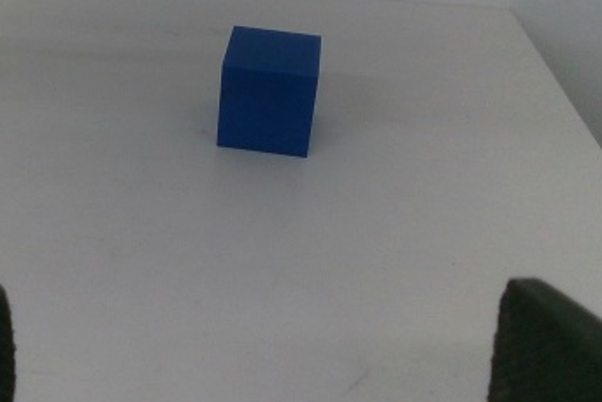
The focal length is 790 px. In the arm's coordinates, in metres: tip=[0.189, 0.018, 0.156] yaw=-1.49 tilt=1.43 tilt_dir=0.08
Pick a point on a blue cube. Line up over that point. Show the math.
Blue cube: pixel (272, 58)
Spot straight below the gripper: below the image
Offset right in the image ≈ 0.028 m
Offset up in the image ≈ 0.303 m
Image right, in the arm's axes = (cos(yaw), sin(yaw)) = (cos(-1.49), sin(-1.49)) = (0.081, -0.997)
Image up, in the arm's axes = (-sin(yaw), cos(yaw)) = (0.997, 0.081)
Move = offset right · image right + offset up · image up = 0.028 · (0.081, -0.997) + 0.303 · (0.997, 0.081) = (0.304, -0.003) m
Goal = tip + move = (0.189, 0.018) + (0.304, -0.003) = (0.493, 0.015) m
Distance to move = √(0.304² + (-0.003)²) = 0.304 m
Already lined up (within 0.02 m)? 0.304 ≥ 0.02, so no
